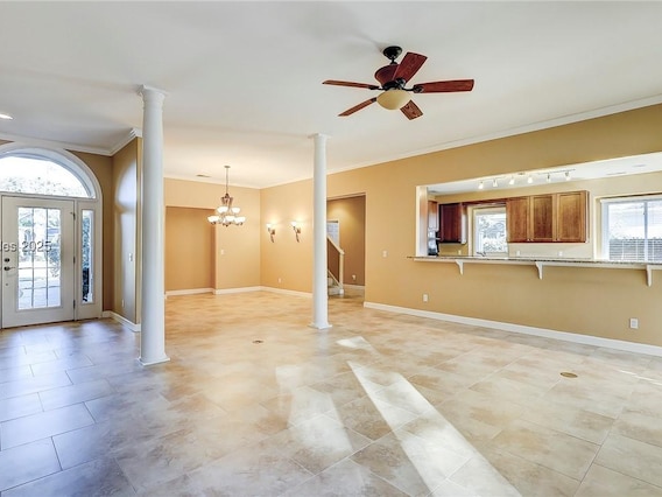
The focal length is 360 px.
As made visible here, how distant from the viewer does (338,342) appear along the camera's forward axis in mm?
5273

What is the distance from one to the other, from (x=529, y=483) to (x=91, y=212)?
25.3 feet

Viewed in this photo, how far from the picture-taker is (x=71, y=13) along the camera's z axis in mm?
2895

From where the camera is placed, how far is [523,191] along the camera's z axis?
8.01 meters

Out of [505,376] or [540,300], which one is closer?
[505,376]

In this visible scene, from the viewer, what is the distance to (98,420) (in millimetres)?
2929

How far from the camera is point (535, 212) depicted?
7.86 meters

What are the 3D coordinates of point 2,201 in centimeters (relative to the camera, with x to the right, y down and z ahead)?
(-550, -79, 609)

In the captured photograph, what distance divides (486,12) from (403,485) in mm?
3438

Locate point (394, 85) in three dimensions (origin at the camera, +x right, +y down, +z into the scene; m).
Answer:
(0.58, -1.49, 3.31)

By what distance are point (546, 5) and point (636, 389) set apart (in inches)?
142

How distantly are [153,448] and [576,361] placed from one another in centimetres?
462

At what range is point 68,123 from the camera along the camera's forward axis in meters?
5.47

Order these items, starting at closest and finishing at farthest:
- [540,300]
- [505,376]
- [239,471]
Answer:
[239,471]
[505,376]
[540,300]

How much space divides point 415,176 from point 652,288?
4.00m

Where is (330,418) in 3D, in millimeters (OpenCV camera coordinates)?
(-3, 1391, 2963)

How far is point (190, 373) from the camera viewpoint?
13.1 feet

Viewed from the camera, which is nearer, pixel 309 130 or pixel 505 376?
pixel 505 376

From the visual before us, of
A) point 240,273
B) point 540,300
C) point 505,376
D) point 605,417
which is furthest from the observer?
point 240,273

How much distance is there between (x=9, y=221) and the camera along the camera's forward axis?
6.16 m

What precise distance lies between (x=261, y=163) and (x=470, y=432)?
268 inches

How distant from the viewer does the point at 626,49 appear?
11.1 ft
